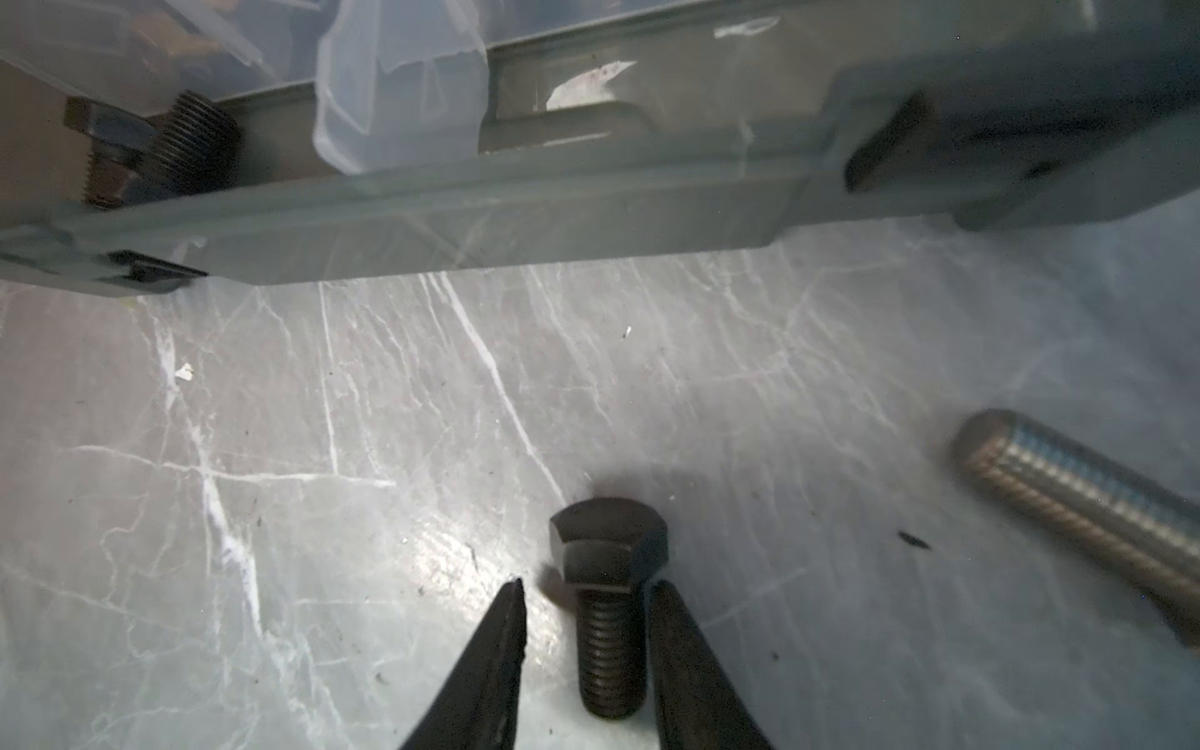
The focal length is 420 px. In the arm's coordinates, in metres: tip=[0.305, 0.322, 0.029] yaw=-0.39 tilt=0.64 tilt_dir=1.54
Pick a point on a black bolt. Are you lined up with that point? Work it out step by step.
Black bolt: pixel (607, 552)
Going straight down, the gripper lands at: (581, 603)
Offset right in the image ≈ 0.009 m
Offset up in the image ≈ 0.013 m
Image right, in the arm's axes = (cos(yaw), sin(yaw)) = (cos(-0.39), sin(-0.39)) = (0.925, -0.380)
Image up, in the arm's axes = (-sin(yaw), cos(yaw)) = (0.380, 0.925)
Move = offset right × image right + offset up × image up = 0.009 × (0.925, -0.380) + 0.013 × (0.380, 0.925) = (0.013, 0.009) m
Goal = tip + move = (0.305, 0.322) + (0.013, 0.009) = (0.318, 0.331) m
Length of the move = √(0.013² + 0.009²) = 0.016 m
Lined up (within 0.02 m)? 0.016 < 0.02, so yes
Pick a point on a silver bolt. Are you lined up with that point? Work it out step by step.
Silver bolt: pixel (1064, 500)
Going straight down, the gripper lands at: (581, 603)
Offset right in the image ≈ 0.090 m
Offset up in the image ≈ 0.024 m
Image right, in the arm's axes = (cos(yaw), sin(yaw)) = (cos(-0.39), sin(-0.39)) = (0.925, -0.380)
Image up, in the arm's axes = (-sin(yaw), cos(yaw)) = (0.380, 0.925)
Move = offset right × image right + offset up × image up = 0.090 × (0.925, -0.380) + 0.024 × (0.380, 0.925) = (0.092, -0.012) m
Goal = tip + move = (0.305, 0.322) + (0.092, -0.012) = (0.397, 0.310) m
Length of the move = √(0.092² + (-0.012)²) = 0.093 m
Lined up (within 0.02 m)? 0.093 ≥ 0.02, so no
